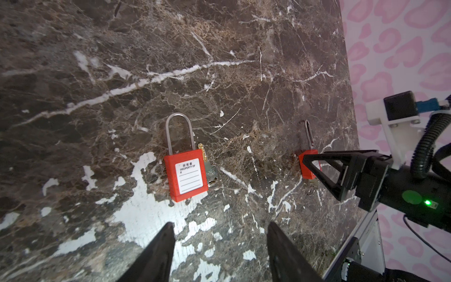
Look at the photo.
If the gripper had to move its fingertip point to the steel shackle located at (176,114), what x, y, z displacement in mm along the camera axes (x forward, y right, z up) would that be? (79, -46, 78)
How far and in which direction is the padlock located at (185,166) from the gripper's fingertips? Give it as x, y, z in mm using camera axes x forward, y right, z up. (72, -35, 25)
